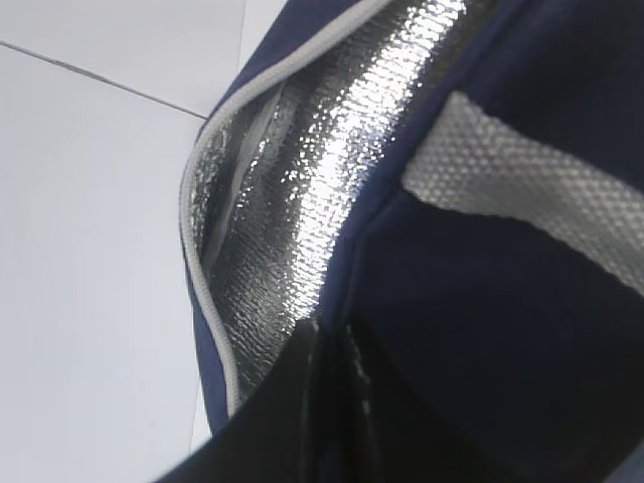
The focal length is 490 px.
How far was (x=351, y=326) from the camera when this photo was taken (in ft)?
0.362

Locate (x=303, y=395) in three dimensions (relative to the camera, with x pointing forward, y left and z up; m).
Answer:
(0.083, 0.004, -0.028)

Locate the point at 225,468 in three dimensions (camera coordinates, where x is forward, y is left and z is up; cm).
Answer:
(6.3, 1.3, -3.1)

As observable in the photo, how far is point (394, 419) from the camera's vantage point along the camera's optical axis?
7.6cm

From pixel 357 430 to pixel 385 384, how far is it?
1.5 cm

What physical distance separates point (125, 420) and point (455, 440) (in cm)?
43.5

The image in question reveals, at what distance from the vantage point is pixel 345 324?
0.363ft

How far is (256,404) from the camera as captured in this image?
0.266 feet

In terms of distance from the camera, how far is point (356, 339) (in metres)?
0.102

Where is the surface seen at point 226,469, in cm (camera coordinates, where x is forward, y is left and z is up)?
(6.3, 1.2, -3.0)

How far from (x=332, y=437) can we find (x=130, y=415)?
395 millimetres

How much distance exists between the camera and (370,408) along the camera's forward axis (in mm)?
79

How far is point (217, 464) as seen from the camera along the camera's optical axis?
6.4 cm

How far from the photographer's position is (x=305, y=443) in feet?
0.231

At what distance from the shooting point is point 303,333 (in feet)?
0.348
